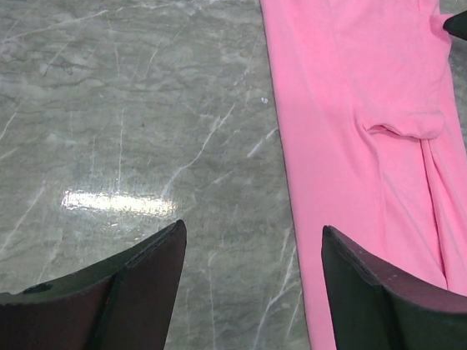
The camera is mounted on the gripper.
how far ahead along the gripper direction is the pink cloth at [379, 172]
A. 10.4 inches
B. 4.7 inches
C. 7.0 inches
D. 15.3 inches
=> C. 7.0 inches
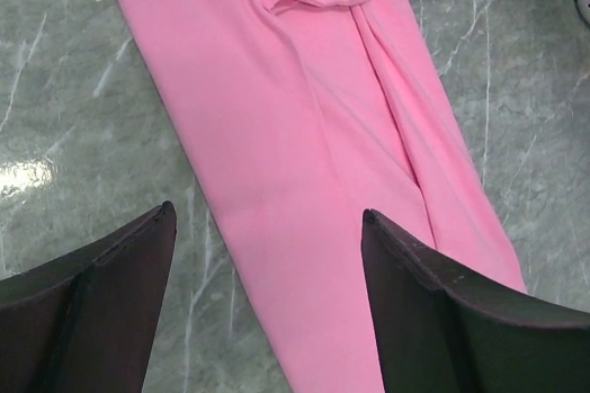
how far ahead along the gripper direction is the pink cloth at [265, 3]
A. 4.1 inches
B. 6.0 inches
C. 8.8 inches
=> C. 8.8 inches
